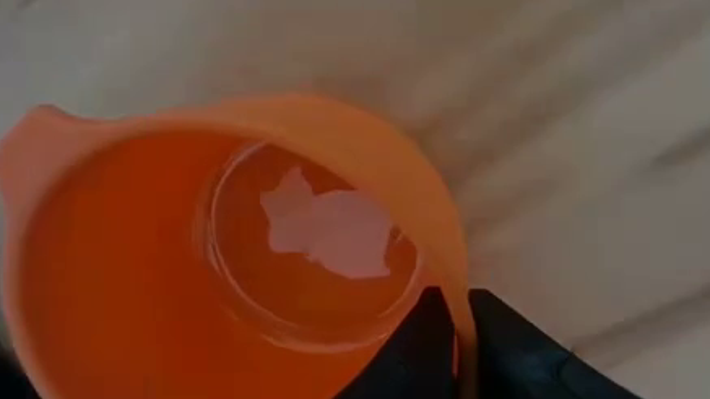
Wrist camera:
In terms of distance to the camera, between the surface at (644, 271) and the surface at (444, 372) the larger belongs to the surface at (644, 271).
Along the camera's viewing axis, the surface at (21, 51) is 14.0 centimetres out.
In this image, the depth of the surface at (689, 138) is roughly 11.1 centimetres.
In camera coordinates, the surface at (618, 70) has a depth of 11.0 centimetres.
